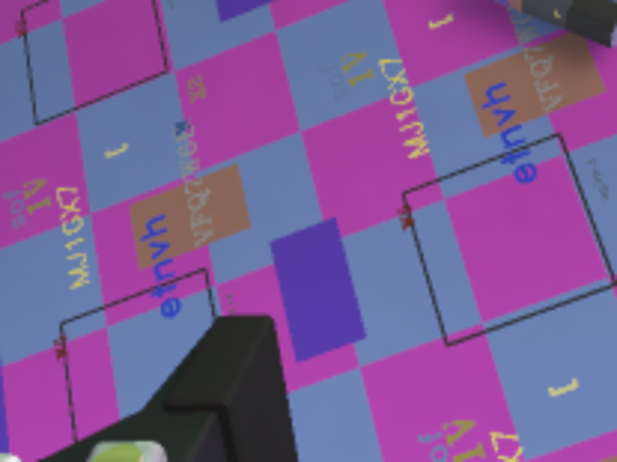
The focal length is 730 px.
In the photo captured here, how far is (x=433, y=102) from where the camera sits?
0.309 meters

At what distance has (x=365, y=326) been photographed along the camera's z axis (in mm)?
308

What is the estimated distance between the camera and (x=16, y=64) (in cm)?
41.2

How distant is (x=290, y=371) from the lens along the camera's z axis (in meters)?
0.319

